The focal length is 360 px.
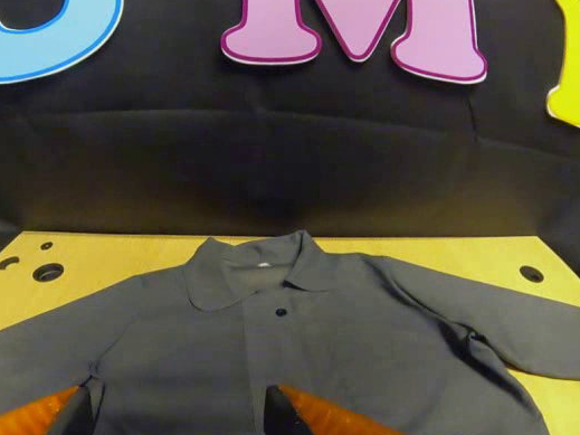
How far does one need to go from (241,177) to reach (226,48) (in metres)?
0.21

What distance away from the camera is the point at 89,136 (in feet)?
1.39

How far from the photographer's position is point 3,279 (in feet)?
1.40

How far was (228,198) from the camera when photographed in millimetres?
526

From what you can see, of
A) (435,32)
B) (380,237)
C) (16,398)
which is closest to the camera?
(16,398)

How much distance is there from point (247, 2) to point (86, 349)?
19.32 inches

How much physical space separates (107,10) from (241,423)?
20.39 inches

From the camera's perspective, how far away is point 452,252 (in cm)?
54.7

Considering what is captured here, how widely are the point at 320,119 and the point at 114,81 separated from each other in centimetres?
26.8

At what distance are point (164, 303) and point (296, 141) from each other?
0.979ft

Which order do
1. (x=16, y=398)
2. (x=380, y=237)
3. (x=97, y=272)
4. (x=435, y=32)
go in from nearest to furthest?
(x=16, y=398)
(x=435, y=32)
(x=97, y=272)
(x=380, y=237)

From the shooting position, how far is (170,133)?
0.44 m

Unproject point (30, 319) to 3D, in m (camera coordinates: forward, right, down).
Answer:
(0.349, -0.321, 0.150)

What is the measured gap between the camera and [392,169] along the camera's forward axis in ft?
1.68

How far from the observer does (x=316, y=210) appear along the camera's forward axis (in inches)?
22.04

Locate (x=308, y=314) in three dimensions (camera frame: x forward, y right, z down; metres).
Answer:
(0.430, 0.028, 0.134)

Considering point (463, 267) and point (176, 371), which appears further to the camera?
point (463, 267)

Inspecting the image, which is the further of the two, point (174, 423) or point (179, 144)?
point (179, 144)

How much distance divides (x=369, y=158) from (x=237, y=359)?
0.35m

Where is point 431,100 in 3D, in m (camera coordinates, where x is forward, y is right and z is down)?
(0.440, 0.204, -0.175)

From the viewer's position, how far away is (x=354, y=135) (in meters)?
0.47

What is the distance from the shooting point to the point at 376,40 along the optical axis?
387mm

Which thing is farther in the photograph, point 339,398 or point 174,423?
point 339,398
